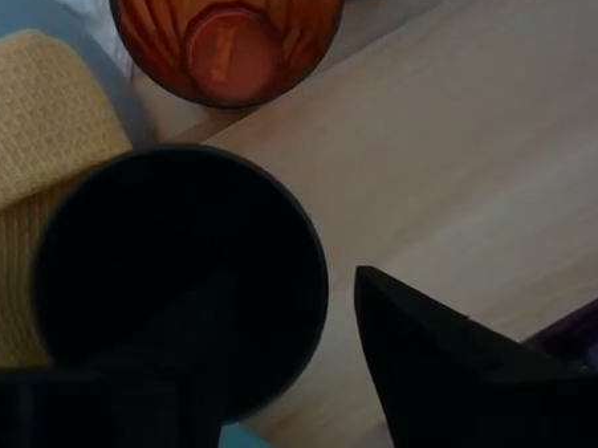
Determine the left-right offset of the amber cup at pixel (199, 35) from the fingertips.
34 millimetres left
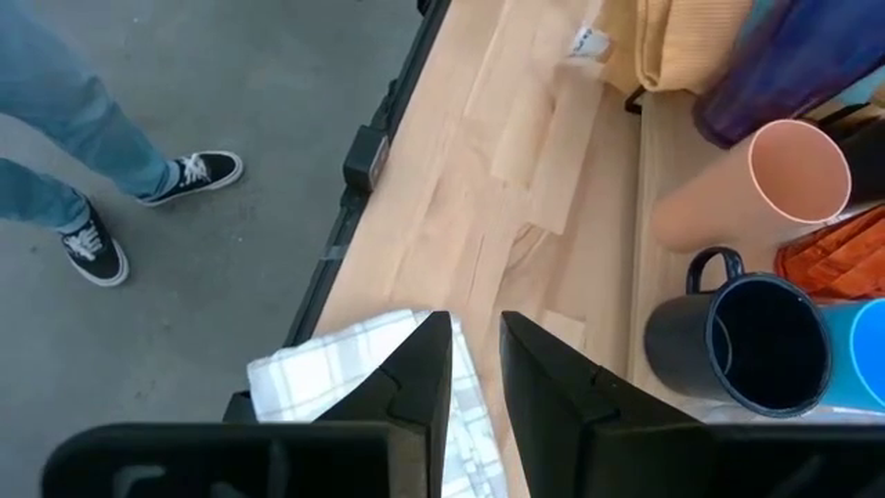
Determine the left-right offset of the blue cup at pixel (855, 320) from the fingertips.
297 millimetres right
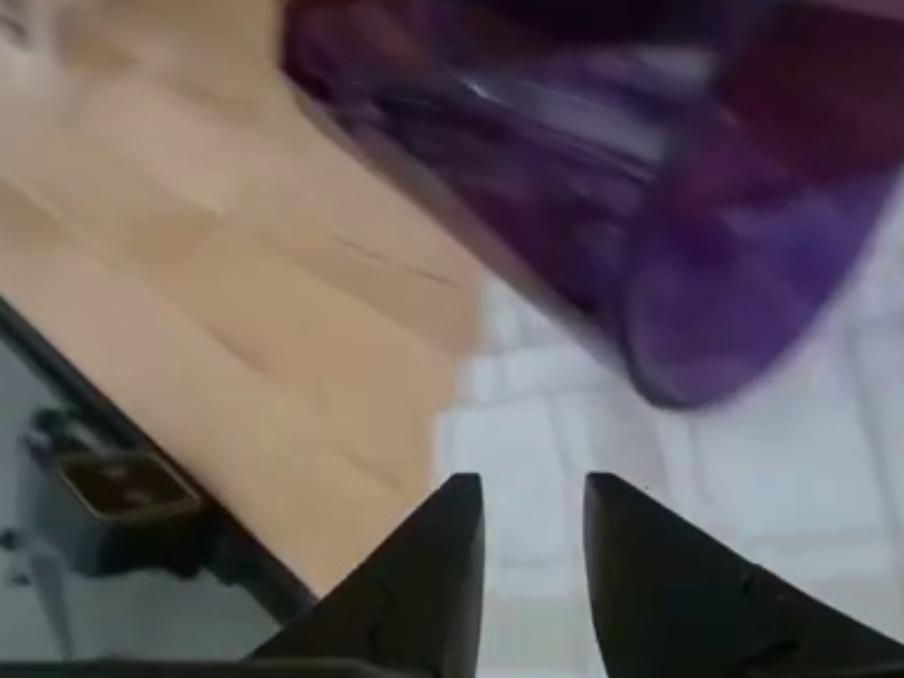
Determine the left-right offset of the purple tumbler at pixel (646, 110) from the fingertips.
18 millimetres right
